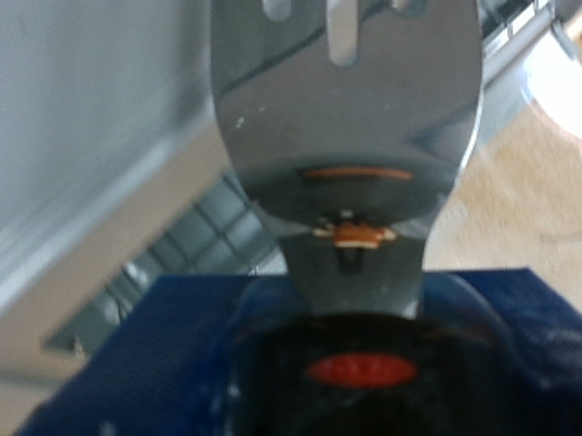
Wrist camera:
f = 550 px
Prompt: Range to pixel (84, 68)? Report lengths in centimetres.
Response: 14.2 cm

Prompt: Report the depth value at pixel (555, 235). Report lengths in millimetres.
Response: 380 mm

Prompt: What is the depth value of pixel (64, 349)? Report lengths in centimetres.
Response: 17.2 cm

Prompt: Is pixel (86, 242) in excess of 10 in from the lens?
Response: Nope

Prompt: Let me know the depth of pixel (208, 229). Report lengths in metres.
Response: 0.261 m

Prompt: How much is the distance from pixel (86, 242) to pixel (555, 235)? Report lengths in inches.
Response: 13.0 in

